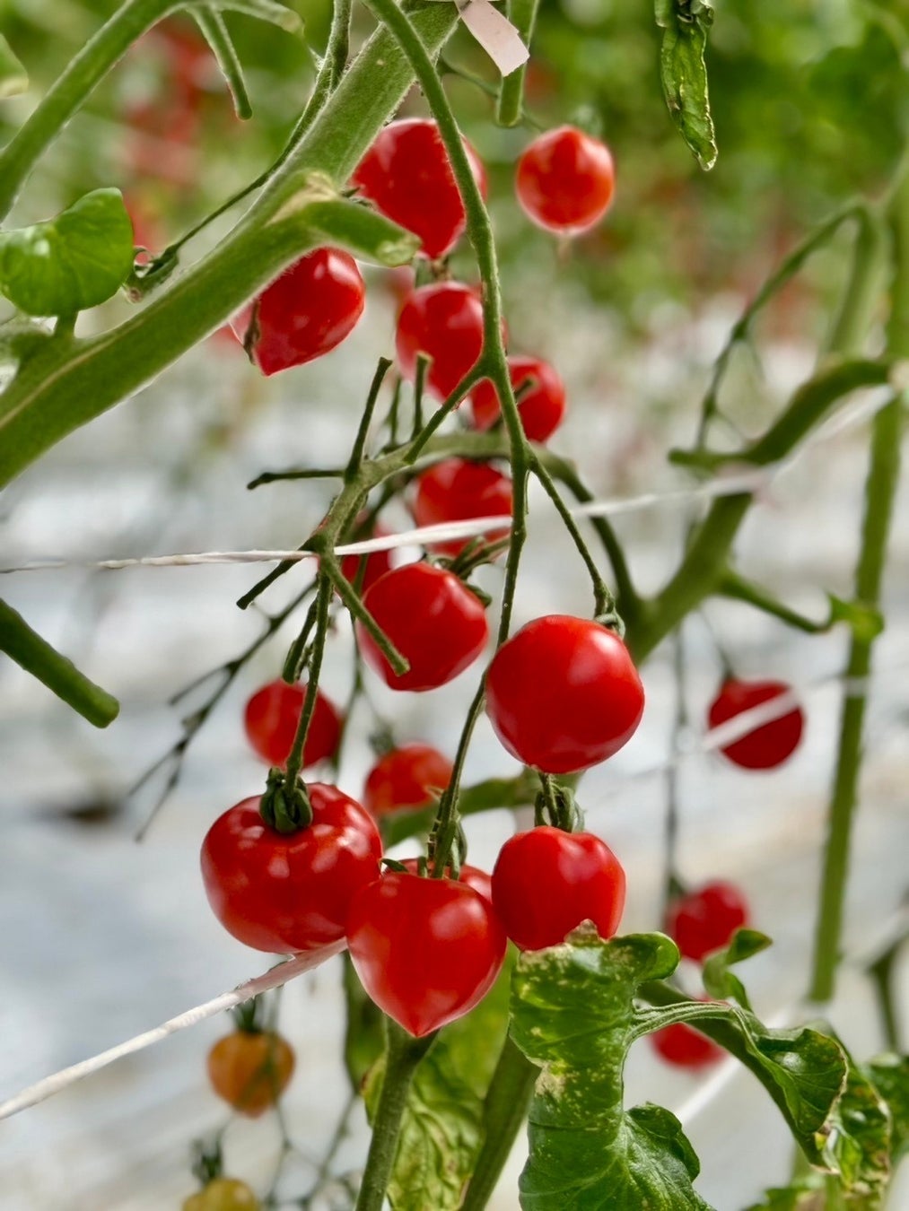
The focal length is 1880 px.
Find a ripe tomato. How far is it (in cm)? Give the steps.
Location: (290, 872)
Opposite edges: (211, 905), (379, 836)
Size in pixels = sqrt((379 - 211)^2 + (905 - 836)^2) = 182 px
Physical size ≈ 3.2 cm
Distance from the camera = focal length * physical size / size in pixels = 1880 * 3.2 / 182 = 33.1 cm
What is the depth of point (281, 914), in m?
0.329
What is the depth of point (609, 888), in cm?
33.7
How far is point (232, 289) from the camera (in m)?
0.299
